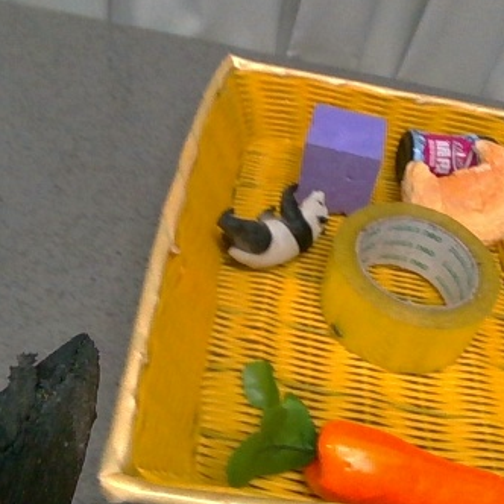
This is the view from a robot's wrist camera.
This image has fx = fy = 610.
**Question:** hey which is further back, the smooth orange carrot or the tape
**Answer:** tape

